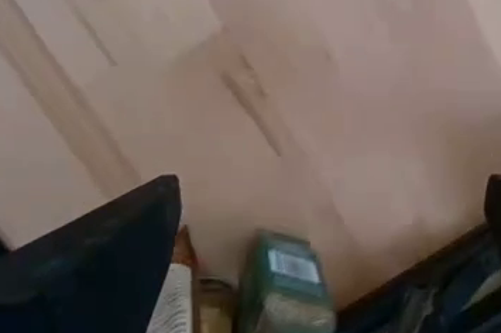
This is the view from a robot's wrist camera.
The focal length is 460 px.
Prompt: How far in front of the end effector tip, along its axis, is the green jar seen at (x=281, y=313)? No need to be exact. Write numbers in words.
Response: Eighty millimetres.

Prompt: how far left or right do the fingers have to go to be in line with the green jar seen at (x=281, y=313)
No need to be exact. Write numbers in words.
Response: Seventeen millimetres left.

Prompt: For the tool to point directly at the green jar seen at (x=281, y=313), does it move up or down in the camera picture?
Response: Down.

